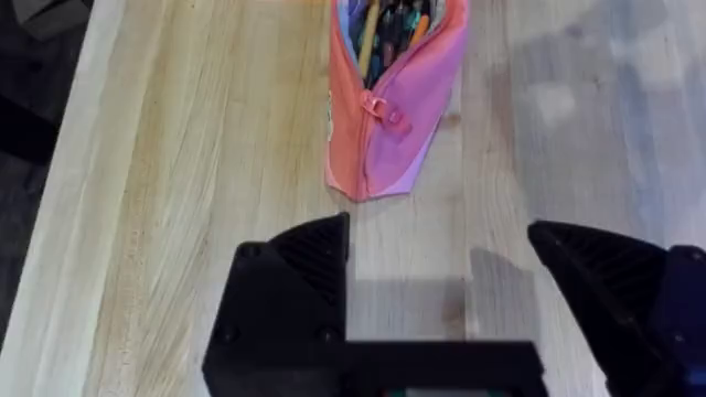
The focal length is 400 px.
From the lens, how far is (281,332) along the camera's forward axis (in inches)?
4.88

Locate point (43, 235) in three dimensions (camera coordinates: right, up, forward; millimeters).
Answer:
(-295, -31, 387)

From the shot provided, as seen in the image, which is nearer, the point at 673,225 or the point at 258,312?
the point at 258,312

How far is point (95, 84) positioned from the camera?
1.407 feet

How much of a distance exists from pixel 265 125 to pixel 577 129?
11.24 inches

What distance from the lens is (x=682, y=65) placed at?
1.177 ft

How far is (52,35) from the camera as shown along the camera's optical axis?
5.201ft

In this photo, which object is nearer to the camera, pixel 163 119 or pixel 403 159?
pixel 403 159

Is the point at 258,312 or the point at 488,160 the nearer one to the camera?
the point at 258,312

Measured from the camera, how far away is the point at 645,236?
32.3cm

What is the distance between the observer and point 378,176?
31.9cm

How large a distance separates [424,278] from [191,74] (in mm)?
311

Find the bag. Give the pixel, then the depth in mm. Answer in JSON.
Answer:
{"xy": [391, 99], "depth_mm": 294}

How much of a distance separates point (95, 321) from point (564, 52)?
49.3 cm

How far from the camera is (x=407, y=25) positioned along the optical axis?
0.371 metres

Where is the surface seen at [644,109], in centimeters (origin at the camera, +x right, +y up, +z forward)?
(25.8, 8.2, 35.2)

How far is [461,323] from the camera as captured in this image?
1.054 feet

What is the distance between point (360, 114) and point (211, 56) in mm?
222
